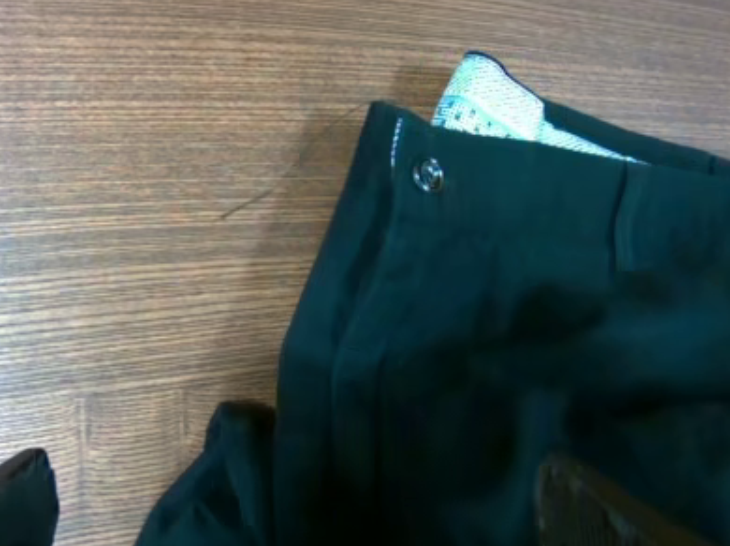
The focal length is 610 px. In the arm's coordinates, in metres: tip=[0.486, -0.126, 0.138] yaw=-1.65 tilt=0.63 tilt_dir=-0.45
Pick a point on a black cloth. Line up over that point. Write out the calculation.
Black cloth: at (551, 301)
Where the gripper would land: (199, 394)
Error right in the picture: about 0.156 m
Error up in the picture: about 0.039 m
Picture right, in the arm's axes = (cos(yaw), sin(yaw)) = (cos(-1.65), sin(-1.65)) = (-0.079, -0.997)
Picture up, in the arm's axes = (-sin(yaw), cos(yaw)) = (0.997, -0.079)
Move = error right * picture right + error up * picture up = 0.156 * (-0.079, -0.997) + 0.039 * (0.997, -0.079) = (0.027, -0.159) m
Goal = tip + move = (0.486, -0.126) + (0.027, -0.159) = (0.513, -0.285) m
Length of the move = sqrt(0.027^2 + (-0.159)^2) = 0.161 m
Lined up already (within 0.02 m)? 0.161 >= 0.02, so no
